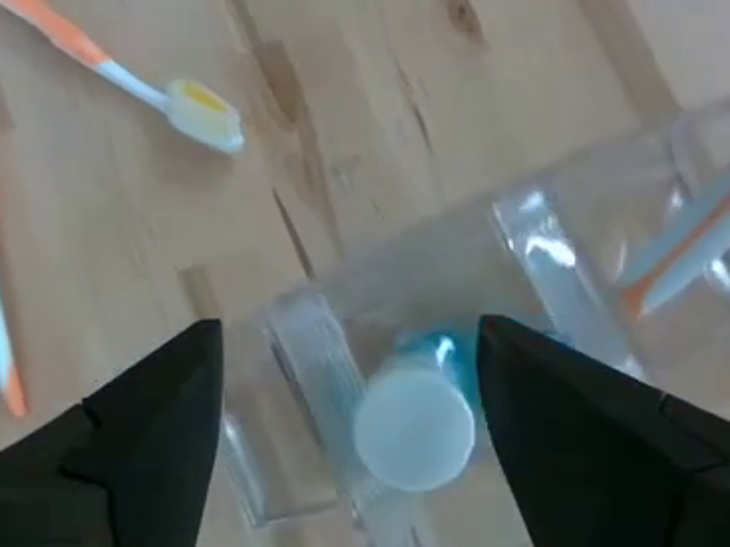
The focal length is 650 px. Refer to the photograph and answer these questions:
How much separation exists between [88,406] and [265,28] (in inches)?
7.51

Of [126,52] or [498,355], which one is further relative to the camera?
[126,52]

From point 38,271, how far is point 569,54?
8.12 inches

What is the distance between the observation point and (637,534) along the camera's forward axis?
0.07m

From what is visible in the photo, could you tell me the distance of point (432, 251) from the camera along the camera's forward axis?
21.9cm

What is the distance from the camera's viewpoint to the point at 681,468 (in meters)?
0.07

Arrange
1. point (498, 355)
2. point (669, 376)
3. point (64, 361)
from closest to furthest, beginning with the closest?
point (498, 355) → point (669, 376) → point (64, 361)

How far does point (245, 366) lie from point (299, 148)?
79 mm

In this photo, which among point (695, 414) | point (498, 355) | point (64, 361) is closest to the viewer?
point (695, 414)

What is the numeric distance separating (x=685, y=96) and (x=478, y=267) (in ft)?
0.28

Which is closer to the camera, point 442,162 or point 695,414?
point 695,414

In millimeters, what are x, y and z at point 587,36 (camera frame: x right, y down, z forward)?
(73, -78, 217)

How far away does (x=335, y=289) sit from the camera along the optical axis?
223 mm

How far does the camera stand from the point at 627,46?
0.705 feet

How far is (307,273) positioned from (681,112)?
131mm

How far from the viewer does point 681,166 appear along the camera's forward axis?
211mm

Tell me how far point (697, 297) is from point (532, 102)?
79mm

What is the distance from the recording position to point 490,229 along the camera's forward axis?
0.714 feet

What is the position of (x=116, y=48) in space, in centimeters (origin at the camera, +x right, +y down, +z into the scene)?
(-9.6, -8.7, 23.8)

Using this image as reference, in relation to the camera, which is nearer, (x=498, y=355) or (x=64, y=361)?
(x=498, y=355)

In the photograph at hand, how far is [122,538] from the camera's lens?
6.2cm

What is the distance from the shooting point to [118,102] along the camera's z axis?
23.7 centimetres

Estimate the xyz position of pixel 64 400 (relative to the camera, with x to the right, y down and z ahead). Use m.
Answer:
(-0.112, 0.048, 0.233)
